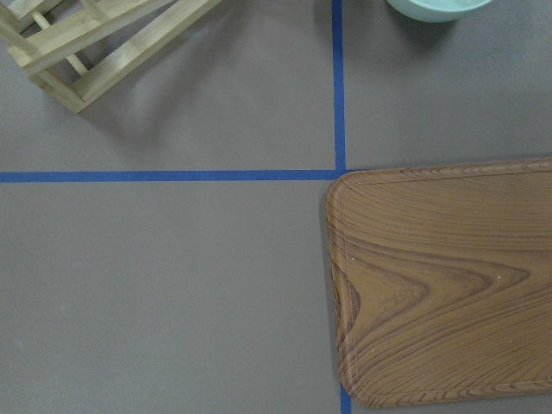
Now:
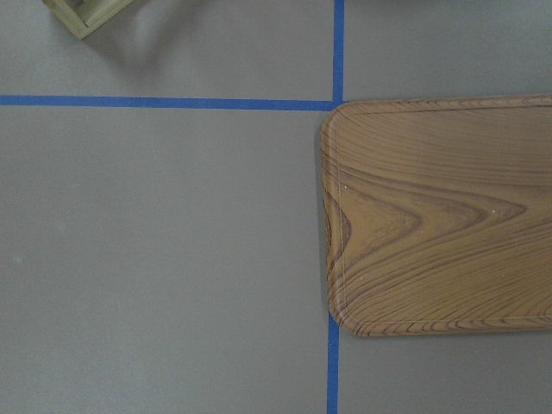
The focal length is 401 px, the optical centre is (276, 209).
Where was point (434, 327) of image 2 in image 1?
[446, 396]
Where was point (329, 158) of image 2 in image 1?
[336, 229]
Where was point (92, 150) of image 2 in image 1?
[93, 227]
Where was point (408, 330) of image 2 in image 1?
[420, 400]
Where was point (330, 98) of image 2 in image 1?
[333, 167]
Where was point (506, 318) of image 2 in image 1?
[515, 384]
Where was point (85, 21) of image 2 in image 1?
[82, 97]
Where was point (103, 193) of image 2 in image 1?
[106, 271]
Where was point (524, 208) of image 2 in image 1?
[528, 273]
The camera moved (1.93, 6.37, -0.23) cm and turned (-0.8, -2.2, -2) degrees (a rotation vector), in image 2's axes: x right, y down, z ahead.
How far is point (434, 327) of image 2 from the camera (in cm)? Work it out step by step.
In image 1: (446, 396)
Lens distortion: small
With the camera's turn undone = (446, 396) rotated by (0.8, 2.2, 2) degrees = (457, 398)
Shift in y = 398 - 327 = 71 px
Pixels from centre = 398 - 209 = 189 px
Depth = (focal length * move down - pixels from centre * move ahead) / shift = (401 * 6.37 - 189 * (-0.23)) / 71 = (2554.37 - (-43.47)) / 71 = 2597.84 / 71 = 36.6 cm
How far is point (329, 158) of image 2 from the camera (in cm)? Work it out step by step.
In image 1: (336, 229)
Lens distortion: small
With the camera's turn undone = (336, 229) rotated by (0.8, 2.2, 2) degrees = (351, 226)
Shift in y = 226 - 158 = 68 px
Pixels from centre = 226 - 209 = 17 px
Depth = (focal length * move down - pixels from centre * move ahead) / shift = (401 * 6.37 - 17 * (-0.23)) / 68 = (2554.37 - (-3.91)) / 68 = 2558.28 / 68 = 37.6 cm
